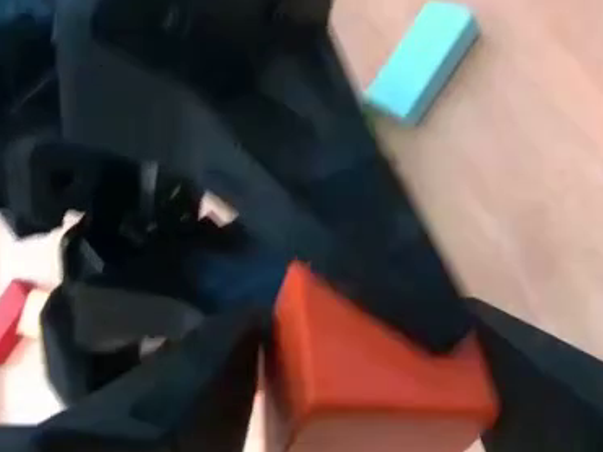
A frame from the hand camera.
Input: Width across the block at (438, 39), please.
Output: Around 31 mm across.
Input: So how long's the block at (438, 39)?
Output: I make the block at (438, 39) about 65 mm.
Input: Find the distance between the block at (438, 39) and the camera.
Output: Around 261 mm.
